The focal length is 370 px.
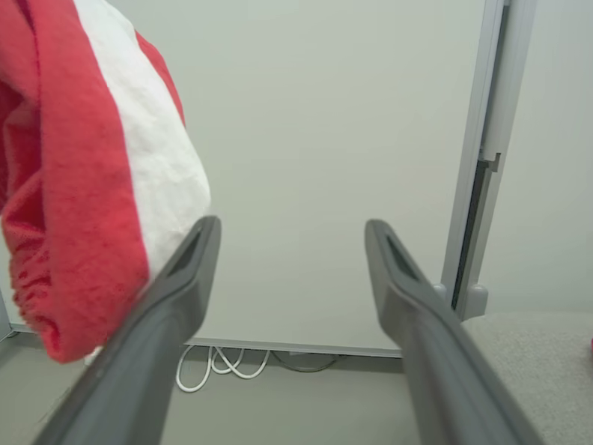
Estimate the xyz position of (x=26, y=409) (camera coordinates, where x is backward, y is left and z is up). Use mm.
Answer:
(-705, 520, -360)

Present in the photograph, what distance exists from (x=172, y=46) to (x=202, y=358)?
645mm

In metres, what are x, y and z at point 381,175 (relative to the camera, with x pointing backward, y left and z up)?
(-0.640, -0.146, 0.080)

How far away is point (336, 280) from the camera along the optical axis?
28.32 inches

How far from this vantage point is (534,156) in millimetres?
609

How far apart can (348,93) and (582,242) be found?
49.5 cm

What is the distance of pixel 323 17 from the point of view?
0.56 meters

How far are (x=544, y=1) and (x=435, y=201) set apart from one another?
34.1cm

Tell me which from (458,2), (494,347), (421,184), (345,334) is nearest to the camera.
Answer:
(494,347)

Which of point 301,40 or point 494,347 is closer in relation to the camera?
point 494,347

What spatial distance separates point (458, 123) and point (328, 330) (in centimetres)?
46.0

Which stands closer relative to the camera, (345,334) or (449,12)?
(449,12)

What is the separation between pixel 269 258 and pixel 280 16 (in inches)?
16.34

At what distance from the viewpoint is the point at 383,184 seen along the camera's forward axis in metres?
0.65

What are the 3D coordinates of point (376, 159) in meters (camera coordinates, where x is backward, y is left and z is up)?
(-0.631, -0.137, 0.107)

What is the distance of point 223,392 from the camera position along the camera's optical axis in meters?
0.76

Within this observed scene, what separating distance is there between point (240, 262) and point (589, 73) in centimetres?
66.4

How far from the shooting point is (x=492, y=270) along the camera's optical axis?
2.264 feet

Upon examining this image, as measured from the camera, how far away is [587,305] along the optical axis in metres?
0.69

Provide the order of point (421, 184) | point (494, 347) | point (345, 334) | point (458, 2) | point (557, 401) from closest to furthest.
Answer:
point (557, 401)
point (494, 347)
point (458, 2)
point (421, 184)
point (345, 334)

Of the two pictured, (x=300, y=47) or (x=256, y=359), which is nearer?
(x=300, y=47)

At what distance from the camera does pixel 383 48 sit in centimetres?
56.8

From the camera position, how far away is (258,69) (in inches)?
23.28
